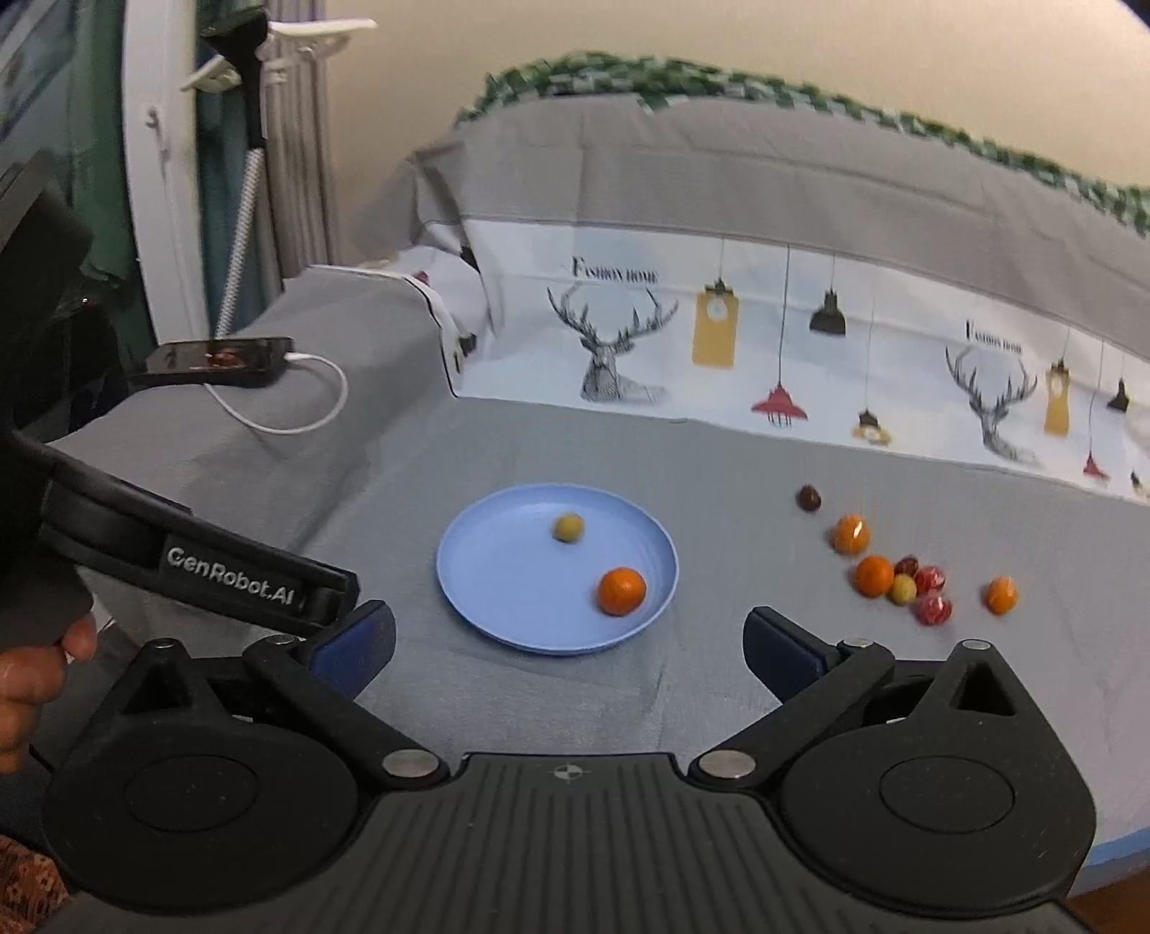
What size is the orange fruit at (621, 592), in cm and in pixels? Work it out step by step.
Actual size ≈ 3.7 cm
Edges: (621, 567), (621, 616)
Size in pixels = 616 - 567 = 49 px
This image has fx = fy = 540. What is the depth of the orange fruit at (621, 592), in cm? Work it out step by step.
Distance = focal length × actual size / size in pixels = 540 × 3.7 / 49 = 40.8 cm
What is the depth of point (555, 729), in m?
0.330
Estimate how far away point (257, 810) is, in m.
0.043
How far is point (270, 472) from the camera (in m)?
0.402
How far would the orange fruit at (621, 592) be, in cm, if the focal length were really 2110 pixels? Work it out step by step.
Distance = focal length × actual size / size in pixels = 2110 × 3.7 / 49 = 159.3 cm
